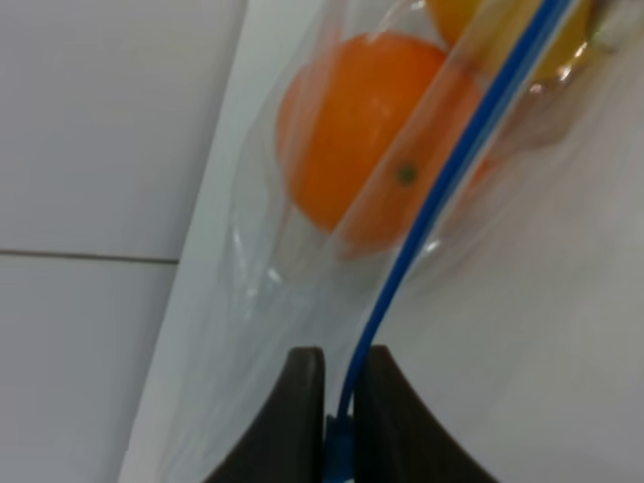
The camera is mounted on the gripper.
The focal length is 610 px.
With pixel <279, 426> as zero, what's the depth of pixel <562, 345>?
Looks like 99 millimeters.
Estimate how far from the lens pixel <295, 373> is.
Close to 107 millimeters.
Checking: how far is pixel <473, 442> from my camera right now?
Its depth is about 209 millimeters.
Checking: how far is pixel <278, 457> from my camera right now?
It's 83 millimeters away.
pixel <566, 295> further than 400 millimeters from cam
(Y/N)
N
